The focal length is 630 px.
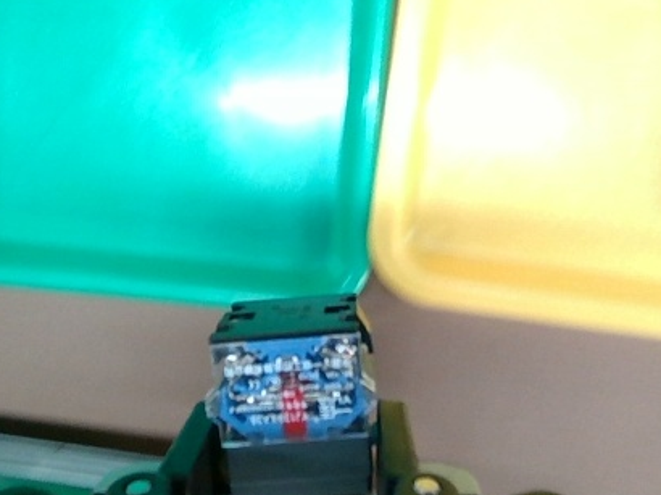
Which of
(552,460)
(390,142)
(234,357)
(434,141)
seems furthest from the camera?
(552,460)

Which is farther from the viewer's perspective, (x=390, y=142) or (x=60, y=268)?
(x=60, y=268)

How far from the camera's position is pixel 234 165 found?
344 mm

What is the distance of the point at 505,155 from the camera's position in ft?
1.099

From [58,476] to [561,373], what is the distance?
26.7cm

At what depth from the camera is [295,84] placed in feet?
1.098

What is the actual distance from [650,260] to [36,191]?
345 millimetres

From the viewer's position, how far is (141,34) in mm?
335

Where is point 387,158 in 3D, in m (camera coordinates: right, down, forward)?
(0.029, -0.045, 0.314)

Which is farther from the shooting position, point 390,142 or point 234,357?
point 390,142

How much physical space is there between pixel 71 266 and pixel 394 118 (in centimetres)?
19.0

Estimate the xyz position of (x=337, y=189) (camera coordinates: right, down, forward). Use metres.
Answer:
(0.004, -0.032, 0.340)

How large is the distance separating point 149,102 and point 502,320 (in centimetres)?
23.0

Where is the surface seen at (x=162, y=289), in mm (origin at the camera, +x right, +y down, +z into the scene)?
(-89, 22, 333)

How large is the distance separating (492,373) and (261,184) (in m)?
0.168

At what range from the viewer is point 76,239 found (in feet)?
1.165

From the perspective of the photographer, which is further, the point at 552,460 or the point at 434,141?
the point at 552,460

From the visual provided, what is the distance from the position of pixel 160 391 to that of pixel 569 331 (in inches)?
9.28

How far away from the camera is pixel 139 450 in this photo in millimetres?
373

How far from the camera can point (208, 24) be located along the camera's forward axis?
13.09 inches

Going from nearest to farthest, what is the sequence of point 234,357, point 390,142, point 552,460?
point 234,357
point 390,142
point 552,460

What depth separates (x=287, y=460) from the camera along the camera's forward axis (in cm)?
14.0

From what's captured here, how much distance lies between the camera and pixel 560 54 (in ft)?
1.065
